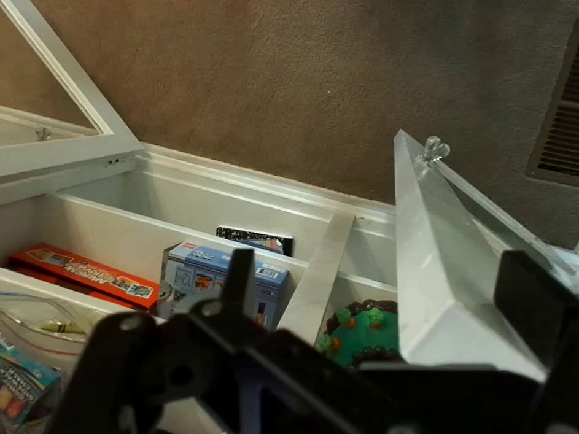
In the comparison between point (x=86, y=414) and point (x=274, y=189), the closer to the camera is point (x=86, y=414).
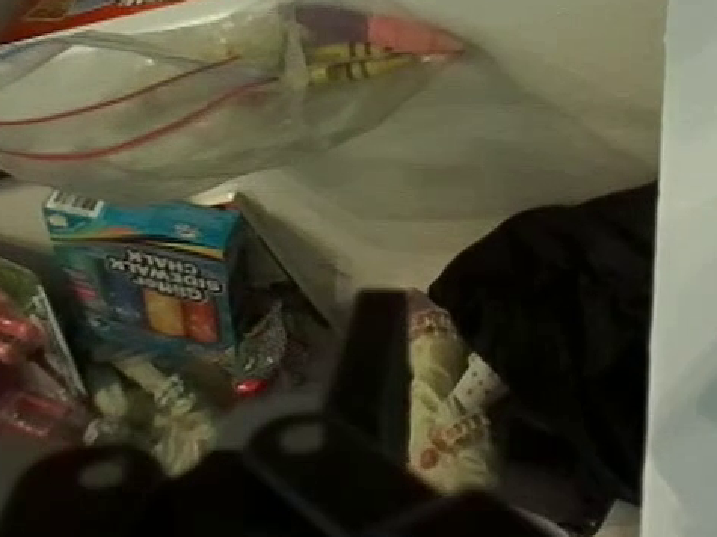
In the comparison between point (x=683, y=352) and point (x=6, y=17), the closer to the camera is point (x=683, y=352).
